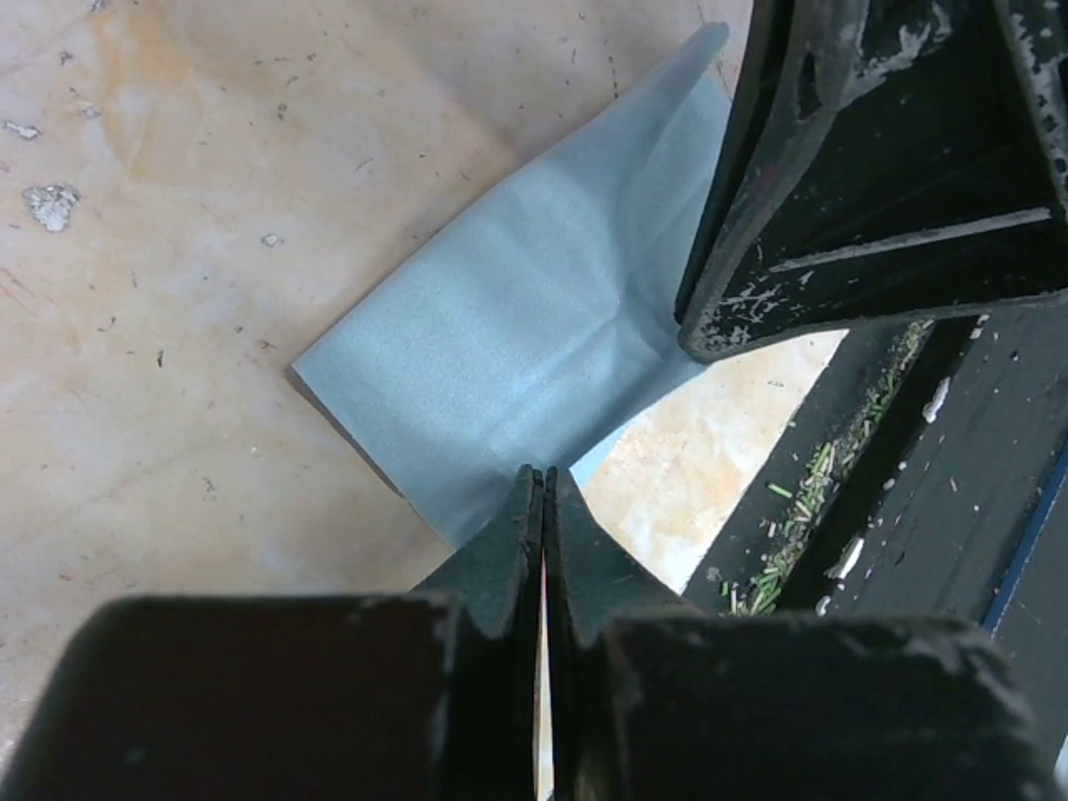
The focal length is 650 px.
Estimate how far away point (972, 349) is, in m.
0.221
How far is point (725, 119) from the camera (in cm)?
18.5
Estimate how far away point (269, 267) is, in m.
0.138
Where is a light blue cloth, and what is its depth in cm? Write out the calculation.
Location: (509, 349)
Endpoints: (499, 186), (672, 387)
Apparent size = √((672 - 499)² + (387 - 186)²) = 265 px
True size ≈ 6.7 cm
Distance from the camera = focal length · true size / apparent size = 650 · 6.7 / 265 = 16.4 cm
